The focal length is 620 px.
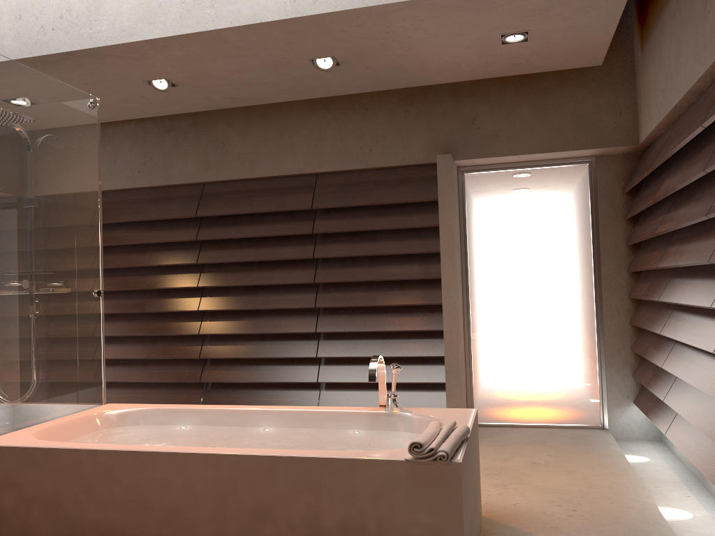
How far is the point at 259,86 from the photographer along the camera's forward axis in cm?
426

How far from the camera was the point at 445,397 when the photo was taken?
177 inches

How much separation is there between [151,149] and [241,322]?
5.46 feet

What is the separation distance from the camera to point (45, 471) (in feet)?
8.02

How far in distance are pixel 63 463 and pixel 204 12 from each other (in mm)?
2350

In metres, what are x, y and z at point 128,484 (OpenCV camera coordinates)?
(-0.87, 0.82, 2.35)

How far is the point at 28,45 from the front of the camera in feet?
11.9

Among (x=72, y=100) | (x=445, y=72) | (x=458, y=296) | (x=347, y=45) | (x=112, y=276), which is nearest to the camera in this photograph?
(x=72, y=100)

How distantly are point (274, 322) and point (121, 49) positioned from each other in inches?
87.6

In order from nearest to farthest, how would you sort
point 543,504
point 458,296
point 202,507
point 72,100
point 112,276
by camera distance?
point 202,507, point 543,504, point 72,100, point 458,296, point 112,276

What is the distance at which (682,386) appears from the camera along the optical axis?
3.32 meters

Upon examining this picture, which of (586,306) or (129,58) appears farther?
(586,306)

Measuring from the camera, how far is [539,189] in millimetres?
4673

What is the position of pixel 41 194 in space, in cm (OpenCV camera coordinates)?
(-154, -36, 301)

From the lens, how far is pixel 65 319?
10.3 ft

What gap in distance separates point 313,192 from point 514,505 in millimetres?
2738

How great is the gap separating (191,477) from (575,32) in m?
3.07

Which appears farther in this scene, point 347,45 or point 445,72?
point 445,72

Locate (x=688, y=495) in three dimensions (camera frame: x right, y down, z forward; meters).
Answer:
(1.75, 1.21, 3.27)

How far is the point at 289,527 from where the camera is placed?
2190 mm

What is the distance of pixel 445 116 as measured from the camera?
15.0 feet

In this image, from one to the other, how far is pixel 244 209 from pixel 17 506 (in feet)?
9.31

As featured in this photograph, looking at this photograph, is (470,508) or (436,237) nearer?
(470,508)
